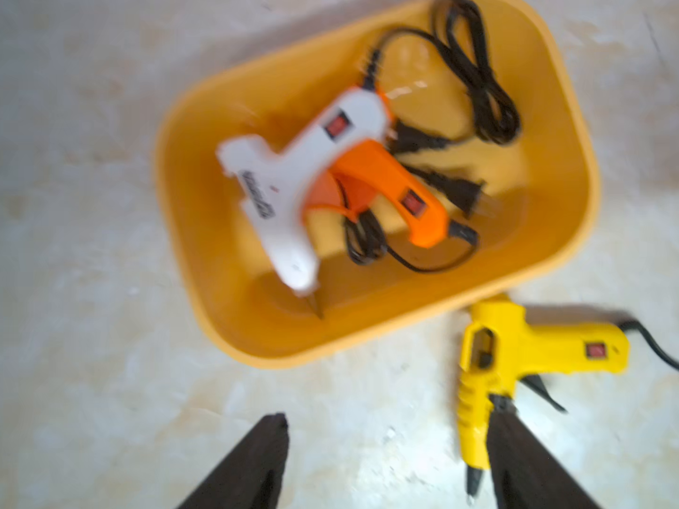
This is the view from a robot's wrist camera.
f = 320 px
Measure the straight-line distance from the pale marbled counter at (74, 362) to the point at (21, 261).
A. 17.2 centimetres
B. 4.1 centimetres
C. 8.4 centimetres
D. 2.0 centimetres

C. 8.4 centimetres

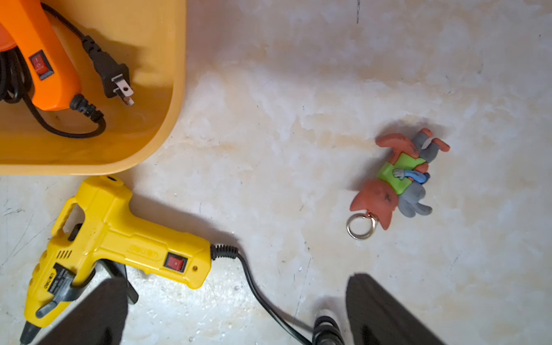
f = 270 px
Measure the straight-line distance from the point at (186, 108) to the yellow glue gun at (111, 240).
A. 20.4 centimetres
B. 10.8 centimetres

B. 10.8 centimetres

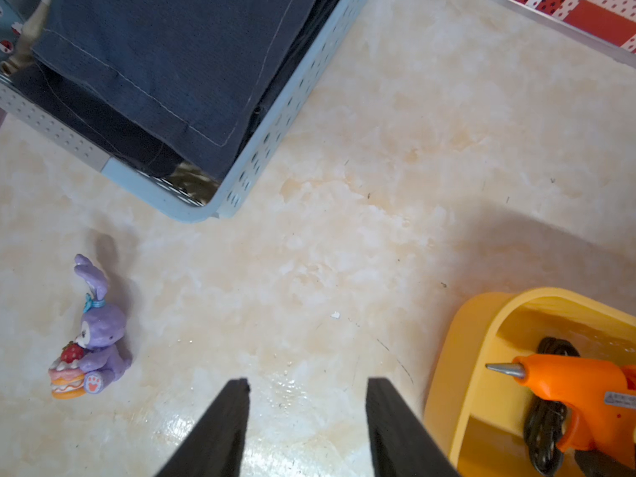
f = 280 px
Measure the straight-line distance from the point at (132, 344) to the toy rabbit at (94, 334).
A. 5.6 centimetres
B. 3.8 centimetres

B. 3.8 centimetres

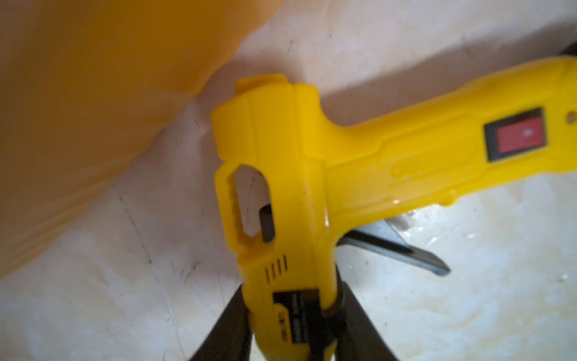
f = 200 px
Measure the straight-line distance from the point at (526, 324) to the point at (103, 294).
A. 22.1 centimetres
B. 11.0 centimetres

A. 22.1 centimetres

